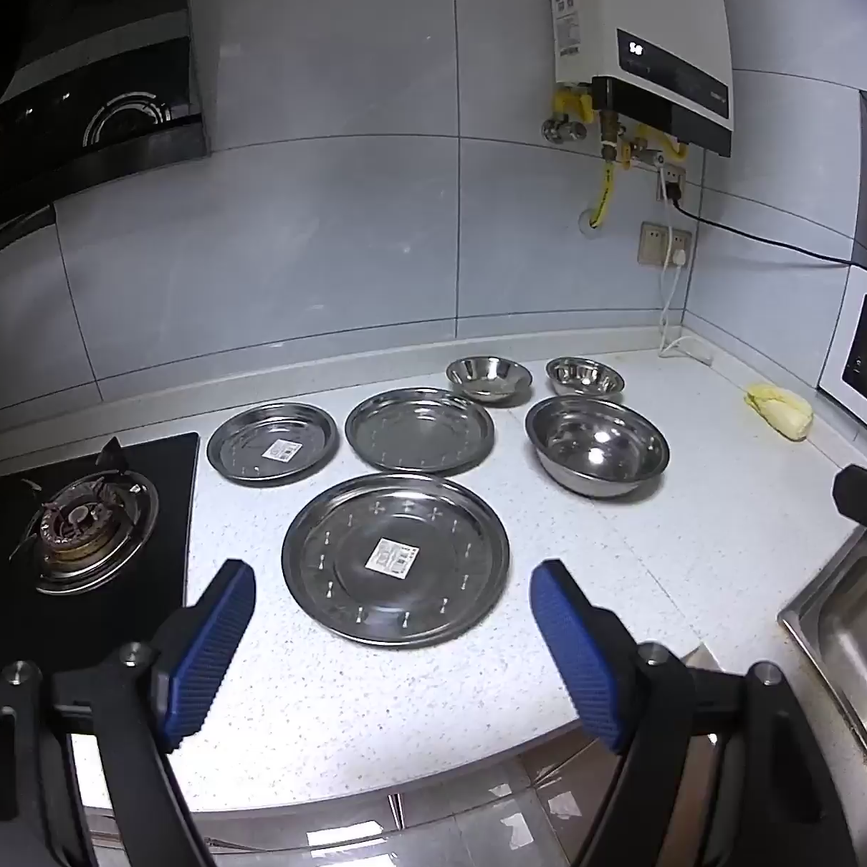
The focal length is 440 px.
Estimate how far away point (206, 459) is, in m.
0.539
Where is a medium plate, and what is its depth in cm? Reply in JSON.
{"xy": [419, 429], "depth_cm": 58.5}
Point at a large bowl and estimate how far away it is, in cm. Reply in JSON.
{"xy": [597, 445], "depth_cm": 53.0}
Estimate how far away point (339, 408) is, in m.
0.639
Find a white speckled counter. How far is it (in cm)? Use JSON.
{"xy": [722, 558], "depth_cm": 36.9}
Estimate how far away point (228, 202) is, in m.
0.493
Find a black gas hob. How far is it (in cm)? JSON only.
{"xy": [63, 537], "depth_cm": 38.1}
